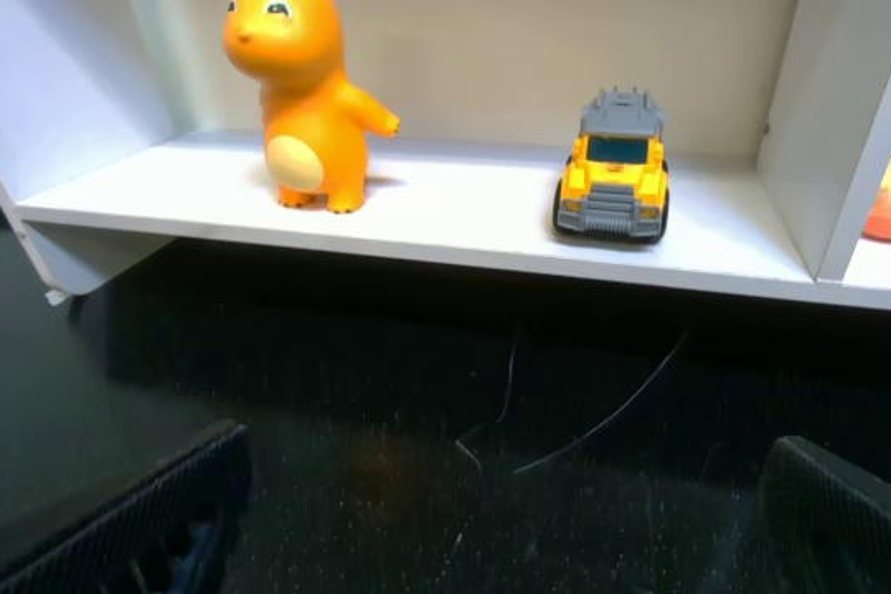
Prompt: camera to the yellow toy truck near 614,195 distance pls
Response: 27.9 cm

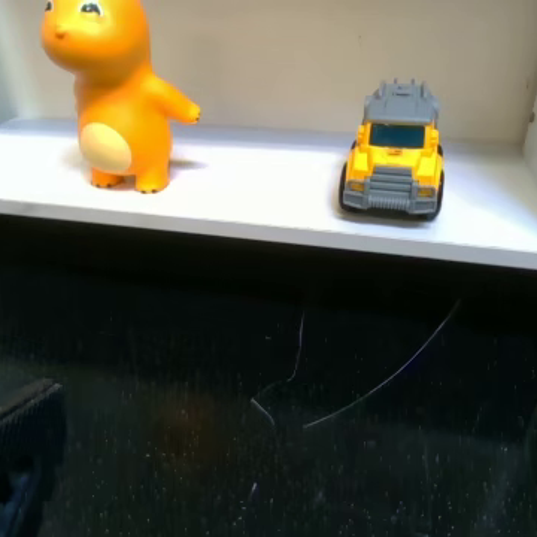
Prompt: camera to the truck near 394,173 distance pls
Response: 28.0 cm

